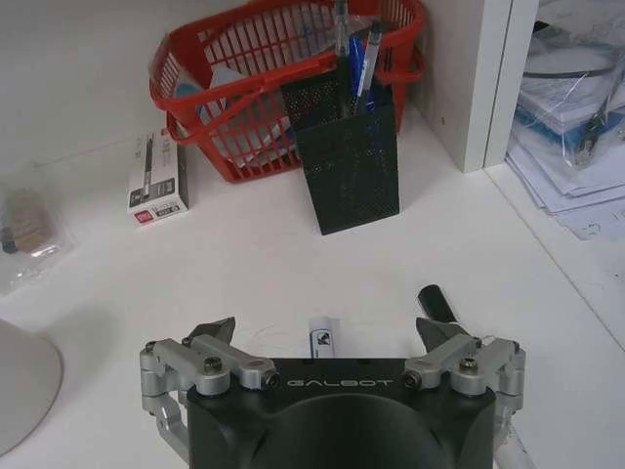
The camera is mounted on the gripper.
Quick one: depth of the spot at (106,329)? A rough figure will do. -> 322 millimetres
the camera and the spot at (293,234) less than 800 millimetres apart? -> yes
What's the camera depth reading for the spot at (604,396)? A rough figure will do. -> 218 millimetres
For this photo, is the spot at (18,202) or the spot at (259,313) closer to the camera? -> the spot at (259,313)
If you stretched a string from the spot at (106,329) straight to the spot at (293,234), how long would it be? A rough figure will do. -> 179 millimetres
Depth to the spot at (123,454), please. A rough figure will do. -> 253 millimetres
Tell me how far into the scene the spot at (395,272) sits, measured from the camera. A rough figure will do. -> 300 millimetres
